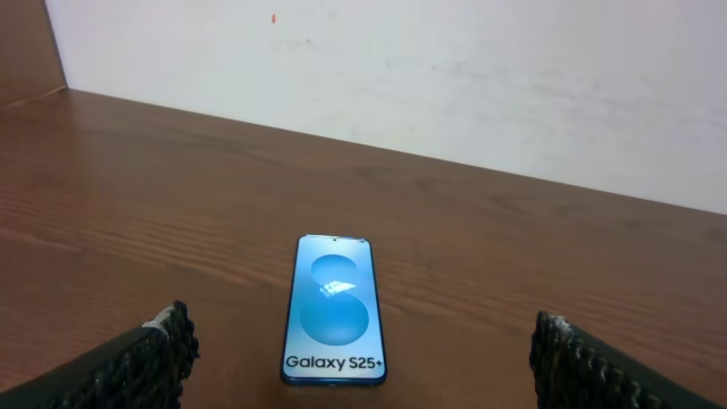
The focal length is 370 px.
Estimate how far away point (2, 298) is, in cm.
27.2
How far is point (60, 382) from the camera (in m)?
0.062
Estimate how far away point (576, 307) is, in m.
0.361
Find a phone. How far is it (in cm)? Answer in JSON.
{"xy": [334, 356], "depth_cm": 26.6}
